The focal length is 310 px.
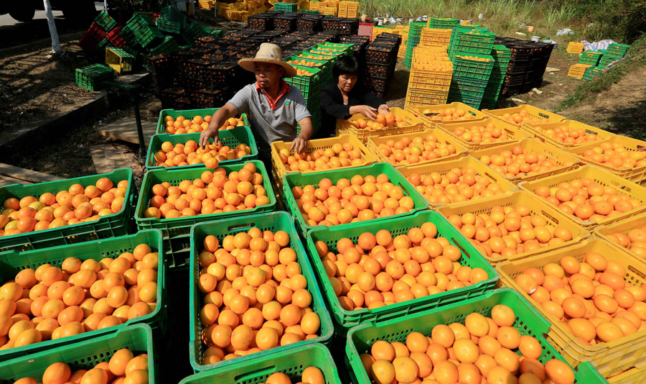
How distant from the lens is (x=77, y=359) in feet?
6.01

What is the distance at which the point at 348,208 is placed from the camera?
3256 millimetres

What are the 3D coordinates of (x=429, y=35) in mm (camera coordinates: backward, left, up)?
(-12344, -4256, 6234)

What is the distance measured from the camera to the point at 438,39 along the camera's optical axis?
40.4ft

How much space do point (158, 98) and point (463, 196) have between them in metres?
8.83

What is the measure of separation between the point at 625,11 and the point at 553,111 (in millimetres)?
15259

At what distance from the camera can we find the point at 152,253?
8.26 ft

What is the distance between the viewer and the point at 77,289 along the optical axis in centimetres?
221

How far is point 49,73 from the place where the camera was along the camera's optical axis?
9195 mm

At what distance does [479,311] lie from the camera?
91.1 inches

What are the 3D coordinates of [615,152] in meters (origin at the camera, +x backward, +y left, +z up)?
(-4.62, -4.37, 0.60)

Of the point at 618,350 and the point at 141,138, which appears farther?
the point at 141,138

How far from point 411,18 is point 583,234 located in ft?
81.4

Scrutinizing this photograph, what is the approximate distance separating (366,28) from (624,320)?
15.9 m

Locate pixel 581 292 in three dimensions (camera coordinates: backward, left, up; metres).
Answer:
(-2.52, -2.10, -0.81)

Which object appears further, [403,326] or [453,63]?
[453,63]

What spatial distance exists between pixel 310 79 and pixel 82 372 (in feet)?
18.9

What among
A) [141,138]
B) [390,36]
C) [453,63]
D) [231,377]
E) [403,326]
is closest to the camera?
[231,377]

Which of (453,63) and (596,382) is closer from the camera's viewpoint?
(596,382)

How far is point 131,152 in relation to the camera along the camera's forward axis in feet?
22.0

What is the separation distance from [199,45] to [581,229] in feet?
31.5

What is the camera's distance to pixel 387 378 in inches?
71.6

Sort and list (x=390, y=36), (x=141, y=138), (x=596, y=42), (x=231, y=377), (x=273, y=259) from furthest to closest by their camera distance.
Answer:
(x=596, y=42), (x=390, y=36), (x=141, y=138), (x=273, y=259), (x=231, y=377)
